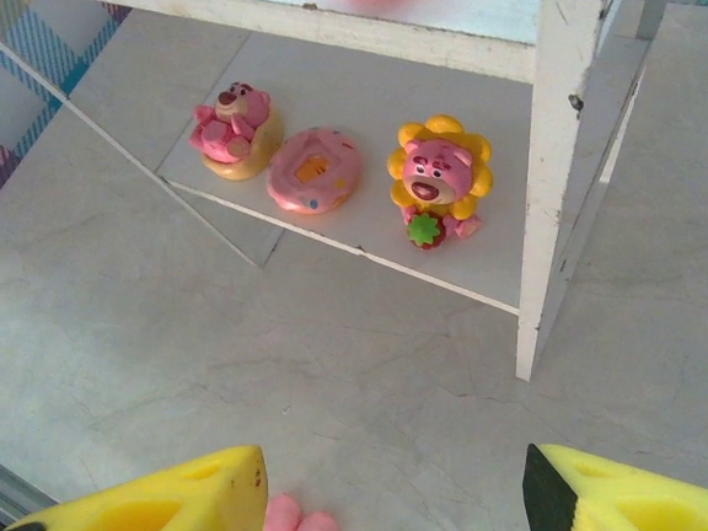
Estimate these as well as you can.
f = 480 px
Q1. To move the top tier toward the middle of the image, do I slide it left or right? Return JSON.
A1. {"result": "left"}

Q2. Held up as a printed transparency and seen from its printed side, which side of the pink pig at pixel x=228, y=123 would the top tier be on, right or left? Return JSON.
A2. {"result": "right"}

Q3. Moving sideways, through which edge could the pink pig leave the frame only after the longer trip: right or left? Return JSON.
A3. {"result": "right"}

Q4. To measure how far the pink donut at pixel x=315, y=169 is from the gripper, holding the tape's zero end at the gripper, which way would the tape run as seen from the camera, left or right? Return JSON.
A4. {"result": "left"}

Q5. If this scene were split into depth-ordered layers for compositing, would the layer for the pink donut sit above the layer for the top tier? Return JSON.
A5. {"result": "no"}

